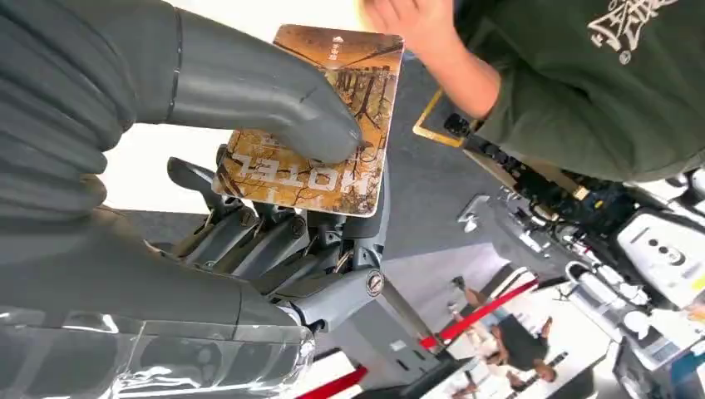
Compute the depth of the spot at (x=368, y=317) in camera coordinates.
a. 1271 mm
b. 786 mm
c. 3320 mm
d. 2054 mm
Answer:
a. 1271 mm
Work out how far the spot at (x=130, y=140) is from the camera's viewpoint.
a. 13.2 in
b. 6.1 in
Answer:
a. 13.2 in
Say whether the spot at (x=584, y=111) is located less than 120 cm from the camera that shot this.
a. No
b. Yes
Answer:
b. Yes
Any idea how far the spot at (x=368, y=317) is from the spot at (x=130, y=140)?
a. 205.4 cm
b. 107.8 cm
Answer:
b. 107.8 cm
